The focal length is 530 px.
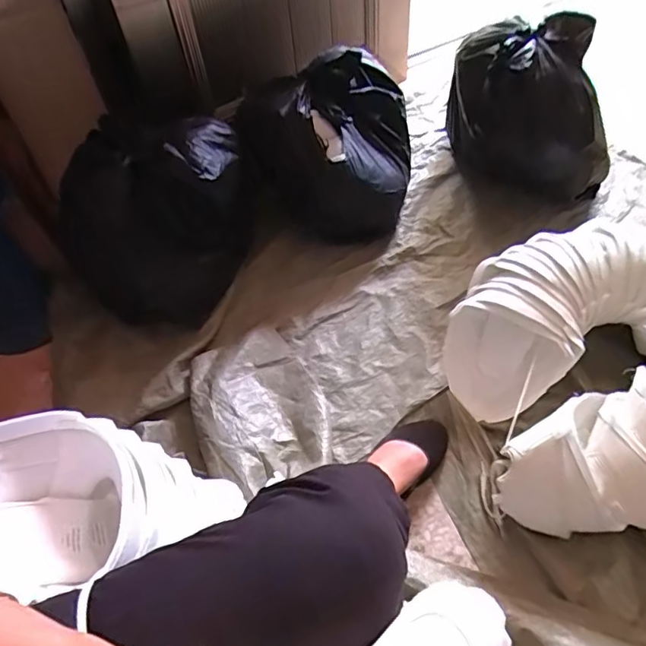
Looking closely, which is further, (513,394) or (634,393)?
(513,394)

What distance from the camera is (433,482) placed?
832 millimetres

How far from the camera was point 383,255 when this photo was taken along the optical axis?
113.0cm

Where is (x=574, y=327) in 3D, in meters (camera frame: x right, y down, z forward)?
(0.406, 0.008, 0.853)

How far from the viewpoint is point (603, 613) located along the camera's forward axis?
0.697 metres

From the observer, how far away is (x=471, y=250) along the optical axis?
114.4 cm

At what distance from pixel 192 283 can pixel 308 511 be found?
2.578 ft

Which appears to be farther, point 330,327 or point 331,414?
point 330,327

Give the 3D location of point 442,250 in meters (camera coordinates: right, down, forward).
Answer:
(0.261, -0.158, 1.152)

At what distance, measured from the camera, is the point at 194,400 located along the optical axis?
2.946 feet

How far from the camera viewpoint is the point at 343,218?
1103mm

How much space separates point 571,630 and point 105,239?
38.25 inches

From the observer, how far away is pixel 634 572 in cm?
72.1

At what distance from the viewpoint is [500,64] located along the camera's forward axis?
1.046 meters

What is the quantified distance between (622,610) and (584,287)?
467mm

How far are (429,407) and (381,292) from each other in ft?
0.927

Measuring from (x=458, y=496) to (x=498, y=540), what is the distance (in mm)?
83

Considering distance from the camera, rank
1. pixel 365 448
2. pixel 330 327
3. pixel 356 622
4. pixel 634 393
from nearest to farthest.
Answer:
pixel 356 622, pixel 634 393, pixel 365 448, pixel 330 327

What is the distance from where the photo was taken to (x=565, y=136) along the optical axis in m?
1.072

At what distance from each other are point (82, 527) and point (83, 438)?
8.4 cm

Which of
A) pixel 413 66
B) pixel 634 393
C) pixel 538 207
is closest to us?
pixel 634 393

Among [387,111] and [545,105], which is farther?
[387,111]

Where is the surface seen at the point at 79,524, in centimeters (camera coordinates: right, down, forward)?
(-23.2, 19.2, 50.4)
